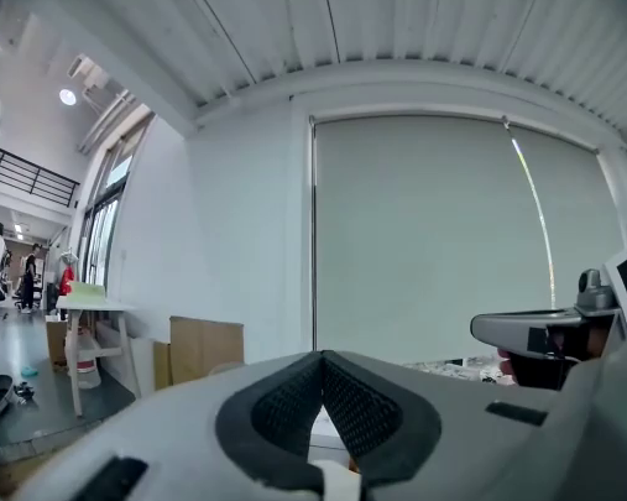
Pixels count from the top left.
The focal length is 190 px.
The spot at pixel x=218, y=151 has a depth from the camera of 134.0 centimeters.
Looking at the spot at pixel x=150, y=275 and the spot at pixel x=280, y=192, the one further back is the spot at pixel x=150, y=275.
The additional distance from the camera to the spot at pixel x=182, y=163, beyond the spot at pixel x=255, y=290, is 43.9 centimeters.
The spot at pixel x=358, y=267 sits 109.3 centimeters from the camera.
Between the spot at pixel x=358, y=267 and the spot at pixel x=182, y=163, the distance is 176.1 centimeters.
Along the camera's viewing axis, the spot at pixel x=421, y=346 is 90.0 centimeters out.
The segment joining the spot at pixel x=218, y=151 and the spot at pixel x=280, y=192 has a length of 76.9 centimeters.
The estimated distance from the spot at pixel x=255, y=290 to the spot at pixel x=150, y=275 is 109.0 centimeters.
